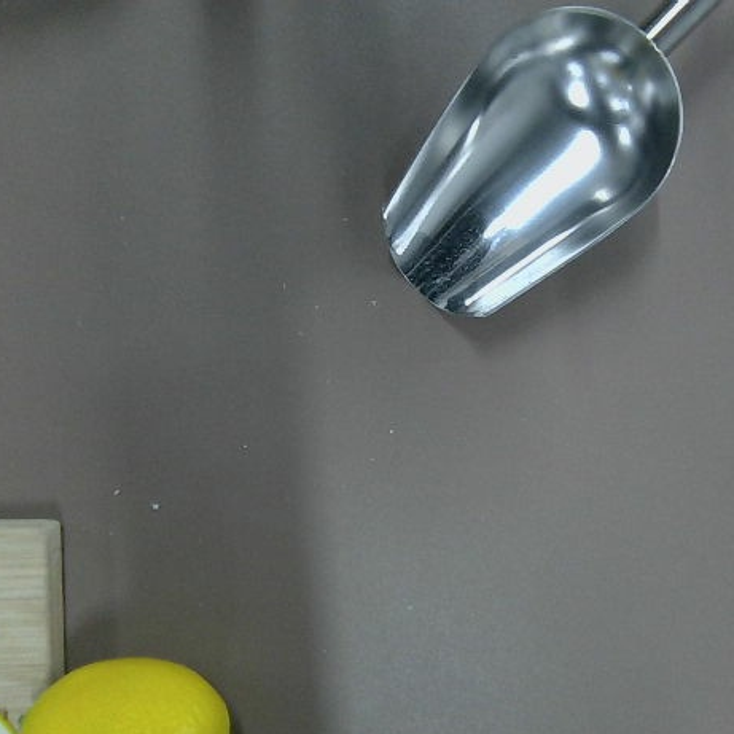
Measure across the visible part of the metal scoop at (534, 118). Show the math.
True span ≈ 9.7 cm
Edge pixels: (476, 69), (642, 208)
Apparent span = √((642 - 476)² + (208 - 69)²) = 217 px
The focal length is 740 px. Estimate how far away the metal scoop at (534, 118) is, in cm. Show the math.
Depth = focal length · true span / apparent span = 740 · 9.7 / 217 = 33.1 cm
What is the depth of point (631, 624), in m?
0.369
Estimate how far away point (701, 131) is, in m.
0.365
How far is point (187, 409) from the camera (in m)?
0.356
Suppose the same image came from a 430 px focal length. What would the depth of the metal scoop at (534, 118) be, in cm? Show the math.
Depth = focal length · true span / apparent span = 430 · 9.7 / 217 = 19.2 cm
